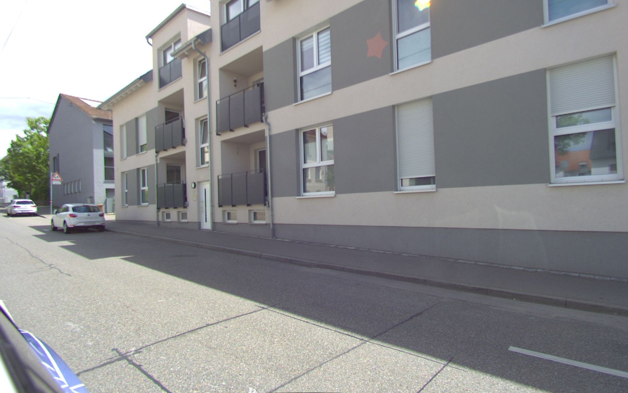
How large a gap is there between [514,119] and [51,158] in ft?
174

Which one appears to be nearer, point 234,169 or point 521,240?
point 521,240

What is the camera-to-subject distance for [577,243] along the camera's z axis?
18.8ft

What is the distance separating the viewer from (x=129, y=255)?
9539mm

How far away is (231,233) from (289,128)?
15.7 ft

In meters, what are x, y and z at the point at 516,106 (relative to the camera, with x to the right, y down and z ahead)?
(4.05, -1.69, 6.36)

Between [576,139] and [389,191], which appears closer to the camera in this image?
[576,139]

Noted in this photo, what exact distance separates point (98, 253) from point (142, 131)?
1082 centimetres

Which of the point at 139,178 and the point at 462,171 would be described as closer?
the point at 462,171

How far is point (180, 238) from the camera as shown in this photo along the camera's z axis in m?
12.6

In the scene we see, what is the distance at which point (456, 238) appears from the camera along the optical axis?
7.15m

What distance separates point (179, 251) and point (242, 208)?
275 centimetres

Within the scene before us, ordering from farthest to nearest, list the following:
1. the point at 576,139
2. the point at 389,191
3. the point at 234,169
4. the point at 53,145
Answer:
the point at 53,145 → the point at 234,169 → the point at 389,191 → the point at 576,139

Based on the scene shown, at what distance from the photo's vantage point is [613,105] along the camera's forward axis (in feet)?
18.8

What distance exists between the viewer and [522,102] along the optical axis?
6347 mm

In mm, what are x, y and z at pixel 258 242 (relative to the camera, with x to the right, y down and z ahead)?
(-1681, 1509, 10776)

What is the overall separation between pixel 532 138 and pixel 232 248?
8.01 meters

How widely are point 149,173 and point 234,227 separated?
26.8ft

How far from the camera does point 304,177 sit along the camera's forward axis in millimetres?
10565

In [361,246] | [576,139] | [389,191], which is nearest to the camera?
[576,139]

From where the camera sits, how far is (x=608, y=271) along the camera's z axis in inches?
218

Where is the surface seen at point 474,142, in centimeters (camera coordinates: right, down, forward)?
(349, -109, 689)

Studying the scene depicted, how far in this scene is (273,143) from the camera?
11.1 m
